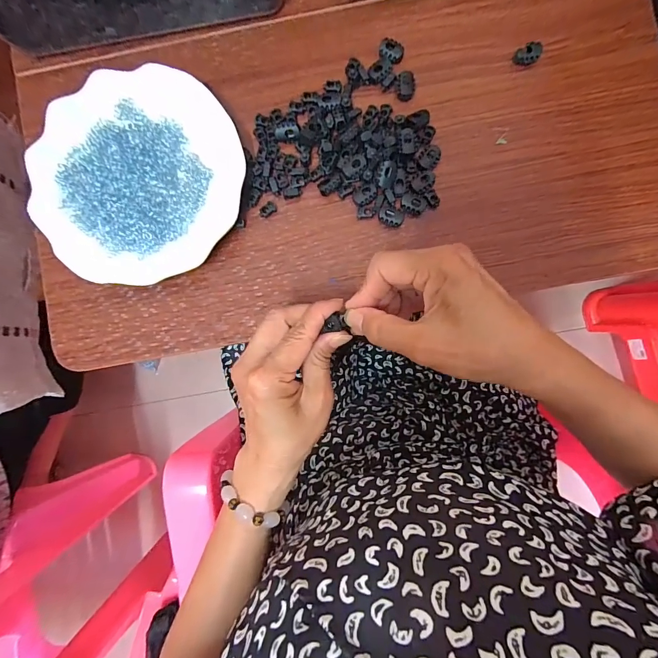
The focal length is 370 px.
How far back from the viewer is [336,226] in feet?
1.105

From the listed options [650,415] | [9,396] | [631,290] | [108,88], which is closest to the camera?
[650,415]

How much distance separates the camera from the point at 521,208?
0.323 meters

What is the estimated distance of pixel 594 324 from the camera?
80.1 centimetres

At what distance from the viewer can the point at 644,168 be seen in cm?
31.7

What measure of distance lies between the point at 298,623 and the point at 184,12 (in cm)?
45.8

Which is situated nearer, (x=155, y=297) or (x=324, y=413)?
(x=324, y=413)

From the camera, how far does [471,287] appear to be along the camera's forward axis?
0.206 metres

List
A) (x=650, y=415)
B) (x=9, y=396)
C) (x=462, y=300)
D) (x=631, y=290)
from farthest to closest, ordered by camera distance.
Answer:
(x=631, y=290) → (x=9, y=396) → (x=650, y=415) → (x=462, y=300)

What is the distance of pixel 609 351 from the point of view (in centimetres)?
80.7

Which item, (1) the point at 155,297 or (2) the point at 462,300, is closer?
(2) the point at 462,300

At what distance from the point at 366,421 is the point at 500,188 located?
10.09 inches

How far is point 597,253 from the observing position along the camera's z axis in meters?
0.321

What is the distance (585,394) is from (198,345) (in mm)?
296

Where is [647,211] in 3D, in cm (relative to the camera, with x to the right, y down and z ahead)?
(27.7, -10.2, 31.8)

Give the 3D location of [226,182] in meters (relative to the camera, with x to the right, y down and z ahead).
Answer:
(-0.089, -0.128, 0.320)

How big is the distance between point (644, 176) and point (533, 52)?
144 millimetres

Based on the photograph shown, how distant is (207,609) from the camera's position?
284 mm

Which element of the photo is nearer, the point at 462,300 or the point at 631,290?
the point at 462,300

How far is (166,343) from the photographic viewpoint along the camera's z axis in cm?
33.1

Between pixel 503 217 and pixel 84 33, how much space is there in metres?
0.412

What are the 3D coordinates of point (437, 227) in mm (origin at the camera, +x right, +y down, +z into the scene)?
(97, -91, 328)

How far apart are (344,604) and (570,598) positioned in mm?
101
